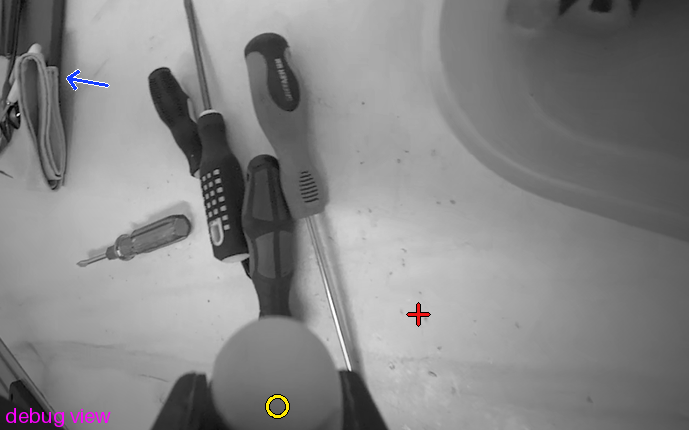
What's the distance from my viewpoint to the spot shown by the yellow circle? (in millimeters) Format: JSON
{"result_mm": 74}
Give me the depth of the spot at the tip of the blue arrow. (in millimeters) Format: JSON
{"result_mm": 407}
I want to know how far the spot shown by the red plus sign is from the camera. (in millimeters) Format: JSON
{"result_mm": 228}
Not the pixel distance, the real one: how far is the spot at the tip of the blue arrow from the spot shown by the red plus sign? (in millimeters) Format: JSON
{"result_mm": 413}
